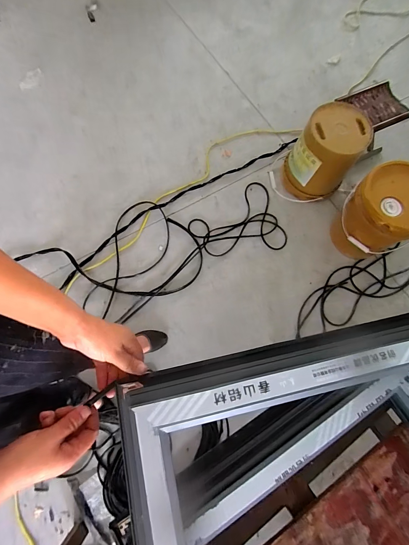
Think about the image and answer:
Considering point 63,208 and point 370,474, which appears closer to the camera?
point 370,474

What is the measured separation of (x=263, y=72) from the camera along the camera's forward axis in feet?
5.56

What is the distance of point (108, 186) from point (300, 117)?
3.615 feet

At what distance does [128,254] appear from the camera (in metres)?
1.35

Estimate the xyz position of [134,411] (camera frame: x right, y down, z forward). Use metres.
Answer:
(-0.084, 0.168, 0.339)

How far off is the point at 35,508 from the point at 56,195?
133.1 cm

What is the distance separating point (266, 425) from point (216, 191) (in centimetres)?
120.6

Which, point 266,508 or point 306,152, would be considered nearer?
point 266,508

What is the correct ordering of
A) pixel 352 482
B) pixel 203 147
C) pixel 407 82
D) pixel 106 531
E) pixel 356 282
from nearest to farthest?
pixel 352 482
pixel 106 531
pixel 356 282
pixel 203 147
pixel 407 82

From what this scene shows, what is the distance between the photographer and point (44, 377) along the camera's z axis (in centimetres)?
55.8

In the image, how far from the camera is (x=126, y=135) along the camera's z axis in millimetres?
1613

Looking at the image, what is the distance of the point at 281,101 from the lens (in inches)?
62.81

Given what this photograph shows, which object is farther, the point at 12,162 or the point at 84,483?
the point at 12,162

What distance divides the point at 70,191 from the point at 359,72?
183.8cm

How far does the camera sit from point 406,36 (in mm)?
1852

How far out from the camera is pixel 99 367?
42.8 cm

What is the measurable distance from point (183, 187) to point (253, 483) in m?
1.31

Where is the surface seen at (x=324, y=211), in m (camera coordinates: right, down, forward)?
(0.606, -0.308, 1.430)

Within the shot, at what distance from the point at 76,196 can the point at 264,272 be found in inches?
40.42

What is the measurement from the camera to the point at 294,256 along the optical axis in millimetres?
1384

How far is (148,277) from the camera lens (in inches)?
52.17

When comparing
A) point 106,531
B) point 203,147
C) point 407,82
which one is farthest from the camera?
point 407,82

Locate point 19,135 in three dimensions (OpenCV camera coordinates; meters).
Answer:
(-0.999, -0.742, 1.525)
